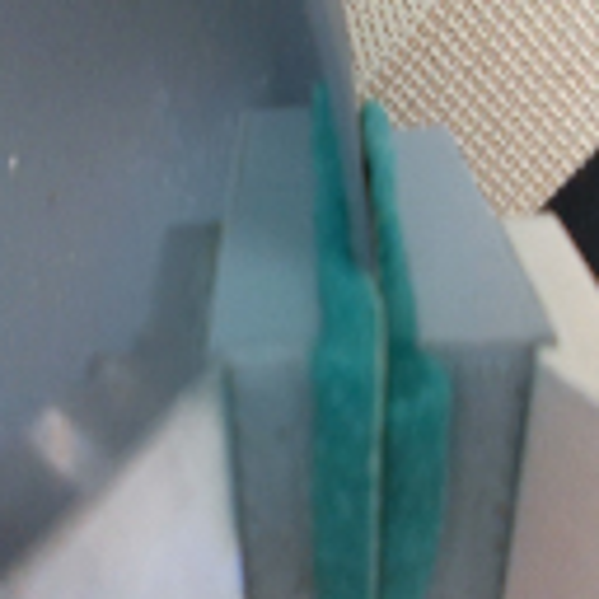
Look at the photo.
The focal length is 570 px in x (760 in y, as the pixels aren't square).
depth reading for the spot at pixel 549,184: 128 mm
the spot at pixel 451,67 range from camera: 120 mm
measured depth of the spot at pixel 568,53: 120 mm
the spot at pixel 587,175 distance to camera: 131 mm
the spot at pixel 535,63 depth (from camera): 121 mm
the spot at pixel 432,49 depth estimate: 120 mm
